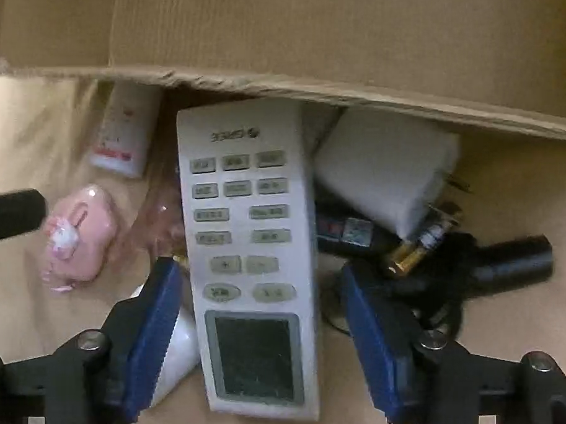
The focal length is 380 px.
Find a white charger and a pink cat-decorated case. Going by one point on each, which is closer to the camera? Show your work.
White charger: at (383, 170), depth ≈ 12.7 cm
Pink cat-decorated case: at (82, 232), depth ≈ 17.9 cm
Compare the depths: 12.7 < 17.9
Closer: white charger
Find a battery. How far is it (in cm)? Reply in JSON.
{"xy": [408, 256], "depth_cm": 12.4}
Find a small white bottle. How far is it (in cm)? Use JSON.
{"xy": [126, 139], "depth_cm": 17.7}
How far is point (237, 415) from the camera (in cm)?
14.7
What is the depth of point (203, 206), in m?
0.14
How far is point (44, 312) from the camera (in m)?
0.19
